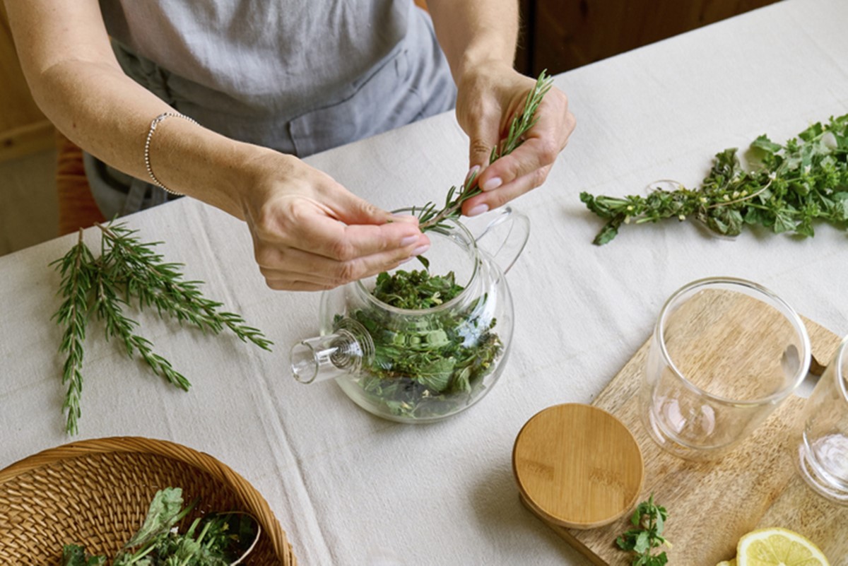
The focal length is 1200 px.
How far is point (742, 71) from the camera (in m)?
1.076
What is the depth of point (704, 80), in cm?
107.0
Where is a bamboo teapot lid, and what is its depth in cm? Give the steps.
Location: (576, 466)
Endpoints: (519, 435), (637, 497)
Apparent span = sqrt((637 - 519)**2 + (497 - 435)**2) = 133 px
Actual span ~ 9.1 cm
Depth = focal length * actual span / apparent span = 1200 * 9.1 / 133 = 82.1 cm
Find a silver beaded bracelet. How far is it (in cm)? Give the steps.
Location: (151, 136)
Endpoints: (153, 182), (166, 111)
Apparent span = sqrt((166 - 153)**2 + (182 - 111)**2) = 72 px
Actual span ~ 5.2 cm
Depth = focal length * actual span / apparent span = 1200 * 5.2 / 72 = 86.7 cm
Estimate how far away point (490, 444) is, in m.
0.870
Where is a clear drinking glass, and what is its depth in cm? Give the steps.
Location: (720, 365)
Endpoints: (664, 448), (769, 290)
Apparent span = sqrt((769 - 664)**2 + (448 - 290)**2) = 190 px
Actual span ~ 13.5 cm
Depth = focal length * actual span / apparent span = 1200 * 13.5 / 190 = 85.3 cm
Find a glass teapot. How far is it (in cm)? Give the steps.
Location: (427, 335)
Endpoints: (343, 390), (527, 234)
Apparent span = sqrt((527 - 343)**2 + (390 - 234)**2) = 241 px
Actual span ~ 16.8 cm
Depth = focal length * actual span / apparent span = 1200 * 16.8 / 241 = 83.7 cm
